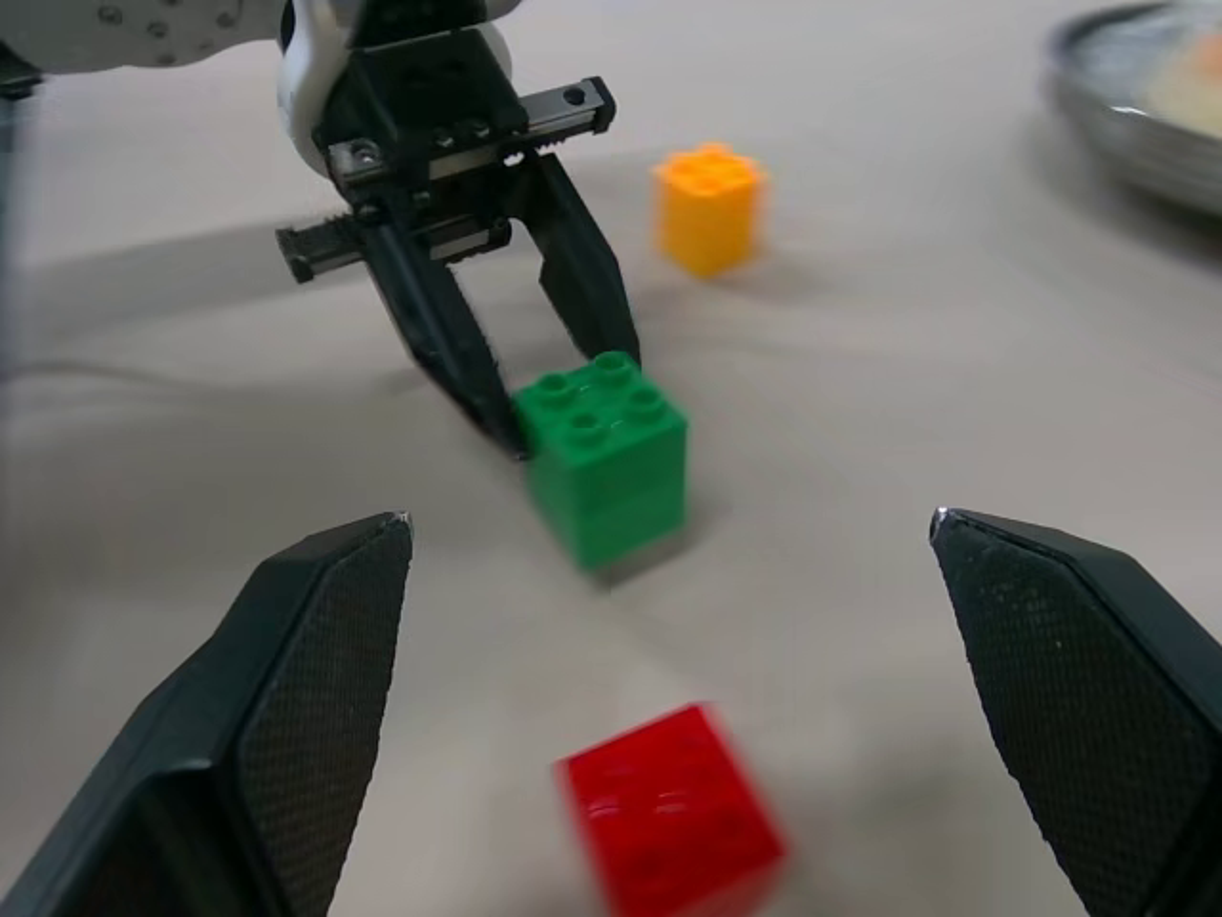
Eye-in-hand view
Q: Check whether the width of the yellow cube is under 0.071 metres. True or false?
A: True.
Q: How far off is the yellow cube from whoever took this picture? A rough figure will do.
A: 0.28 metres.
